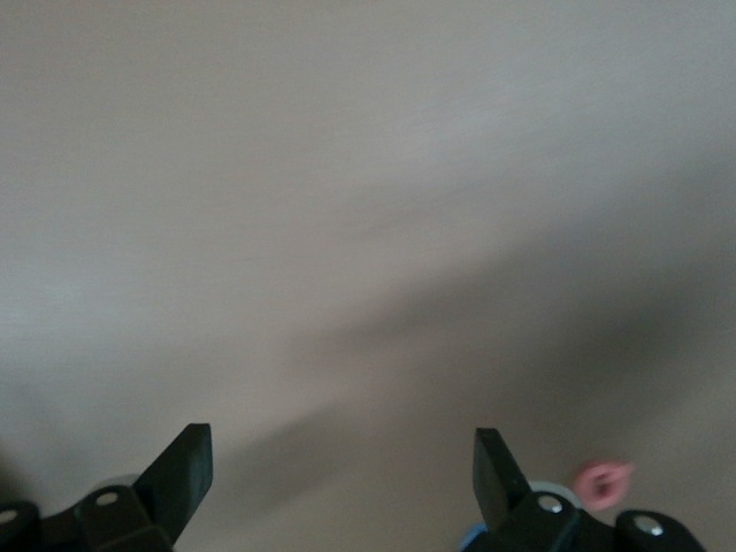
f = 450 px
Straight-line range from the fingertips to the red letter at (603,481): twenty-three centimetres.
